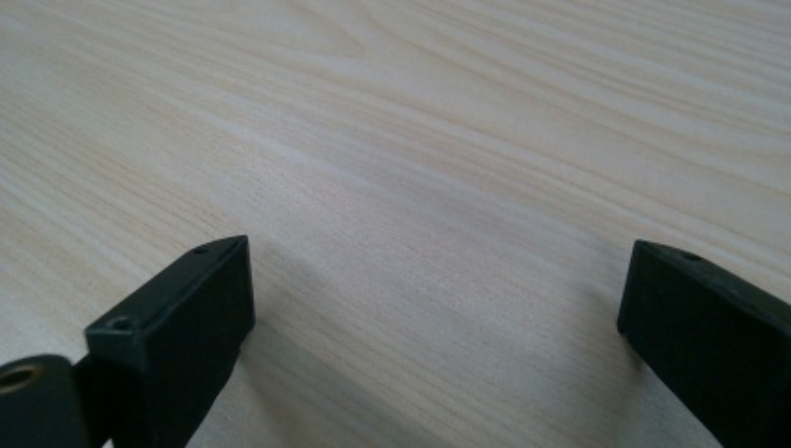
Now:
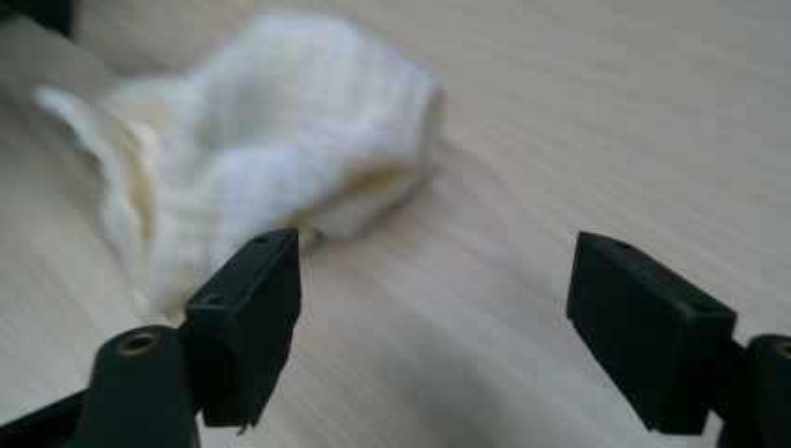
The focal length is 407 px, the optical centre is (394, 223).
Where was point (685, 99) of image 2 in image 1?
out of view
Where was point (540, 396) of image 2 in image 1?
[401, 213]
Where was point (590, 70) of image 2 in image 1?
out of view
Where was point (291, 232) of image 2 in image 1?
on the gripper
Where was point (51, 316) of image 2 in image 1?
out of view
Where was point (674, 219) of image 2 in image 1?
[556, 23]
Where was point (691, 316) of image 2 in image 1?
on the gripper
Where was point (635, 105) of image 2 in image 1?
out of view
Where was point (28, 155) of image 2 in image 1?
out of view
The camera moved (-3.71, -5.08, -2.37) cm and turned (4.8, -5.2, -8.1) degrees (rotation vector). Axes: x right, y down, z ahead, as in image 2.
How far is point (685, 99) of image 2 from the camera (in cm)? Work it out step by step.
In image 1: out of view, so can't triangulate
Depth: about 21.5 cm
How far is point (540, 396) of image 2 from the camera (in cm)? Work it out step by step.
In image 1: (401, 213)
Lens distortion: small
Without the rotation = (401, 213) rotated by (-4.8, 5.2, 8.1) degrees = (437, 251)
Disparity in y = 251 - 396 = -145 px
Pixels from centre = 251 - 223 = 28 px
Depth = (focal length * move down - pixels from centre * move ahead) / disparity = (407 * (-5.08) - 28 * (-2.37)) / (-145) = (-2067.56 - (-66.36)) / (-145) = -2001.2 / (-145) = 13.8 cm
